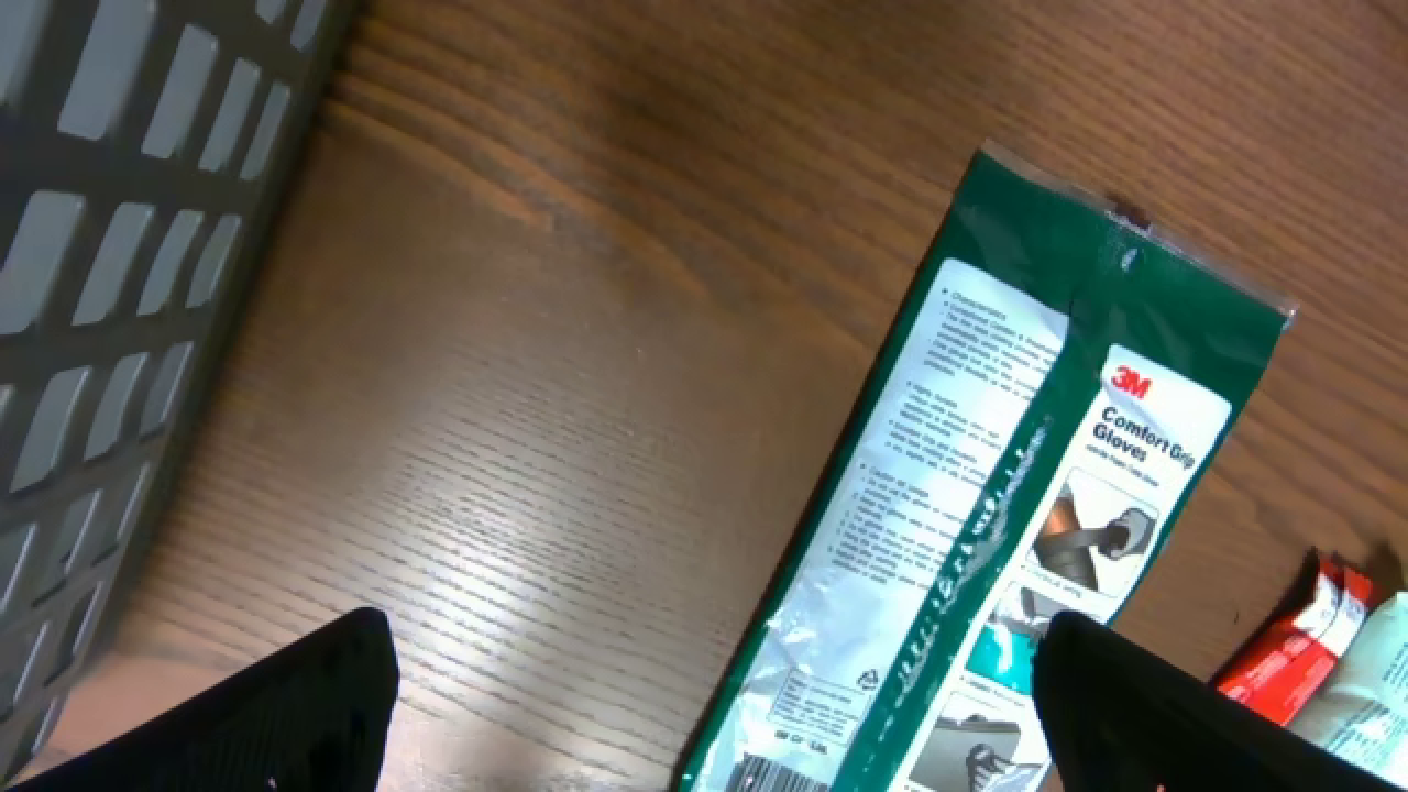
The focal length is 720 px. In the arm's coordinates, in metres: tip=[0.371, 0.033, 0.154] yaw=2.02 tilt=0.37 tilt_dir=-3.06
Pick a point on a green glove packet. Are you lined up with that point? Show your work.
Green glove packet: at (1013, 507)
Where the gripper would land: (643, 443)
Gap right in the image ~ 0.132 m
Gap up in the image ~ -0.021 m
Image right, in the arm's axes = (cos(yaw), sin(yaw)) = (cos(2.02), sin(2.02)) = (-0.434, 0.901)
Image up, in the arm's axes = (-sin(yaw), cos(yaw)) = (-0.901, -0.434)
Move = gap right * image right + gap up * image up = 0.132 * (-0.434, 0.901) + (-0.021) * (-0.901, -0.434) = (-0.038, 0.128) m
Target = tip + move = (0.371, 0.033) + (-0.038, 0.128) = (0.333, 0.161) m
Distance to move = sqrt((-0.038)**2 + 0.128**2) = 0.134 m
Lined up (within 0.02 m)? 0.134 >= 0.02, so no
